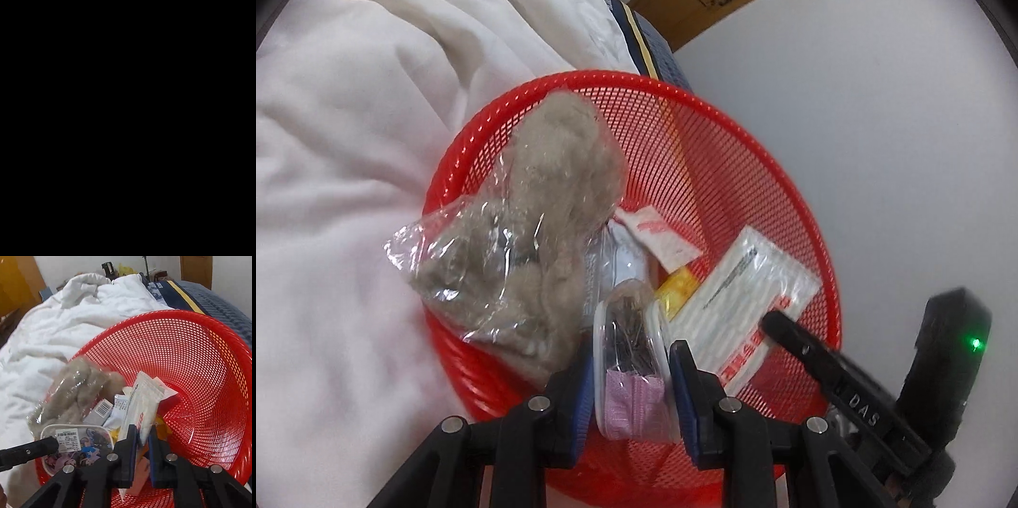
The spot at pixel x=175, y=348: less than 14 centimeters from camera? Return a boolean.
False
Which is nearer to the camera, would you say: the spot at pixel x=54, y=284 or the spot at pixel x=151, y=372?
The spot at pixel x=151, y=372
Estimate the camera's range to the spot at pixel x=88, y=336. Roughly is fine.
40 centimeters
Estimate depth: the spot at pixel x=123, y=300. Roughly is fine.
57 centimeters
